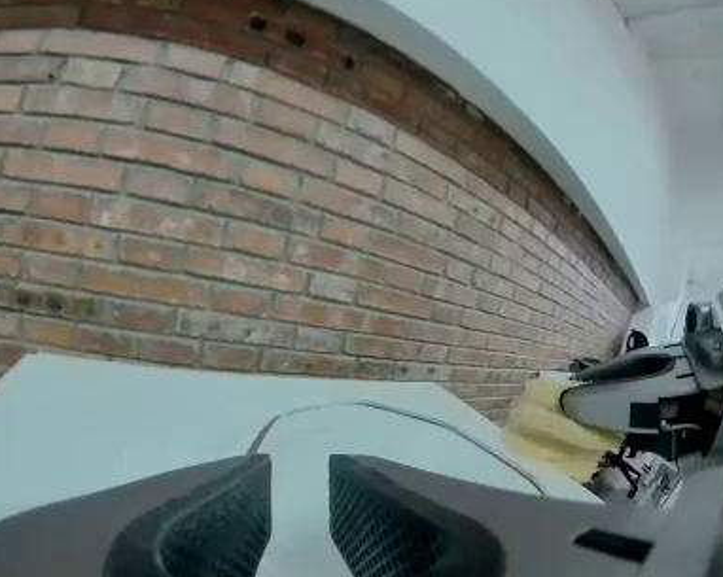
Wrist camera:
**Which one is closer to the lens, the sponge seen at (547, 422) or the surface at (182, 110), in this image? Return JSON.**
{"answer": "sponge seen at (547, 422)"}

